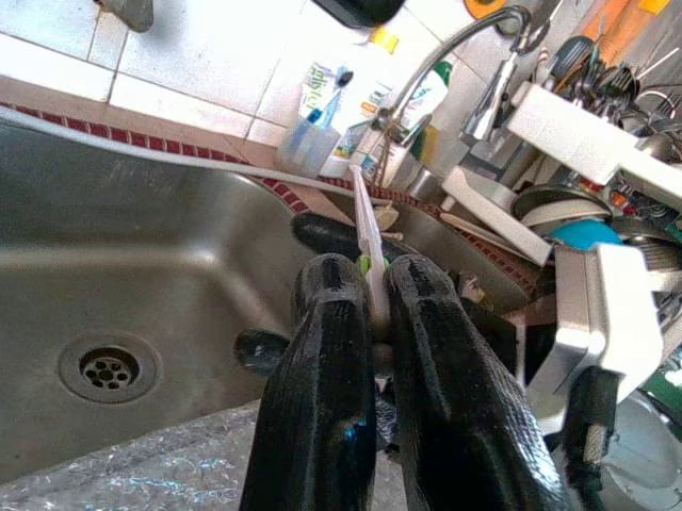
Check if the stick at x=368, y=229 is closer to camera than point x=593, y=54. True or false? true
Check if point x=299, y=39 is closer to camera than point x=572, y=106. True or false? true
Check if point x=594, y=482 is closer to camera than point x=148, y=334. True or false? true
